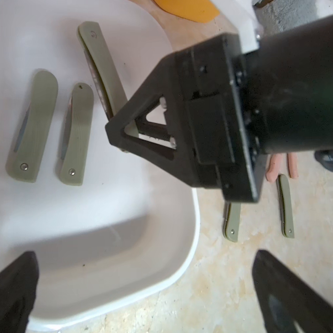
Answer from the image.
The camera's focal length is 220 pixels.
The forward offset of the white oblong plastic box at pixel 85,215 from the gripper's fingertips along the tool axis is ten centimetres.
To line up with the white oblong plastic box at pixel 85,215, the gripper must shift left.
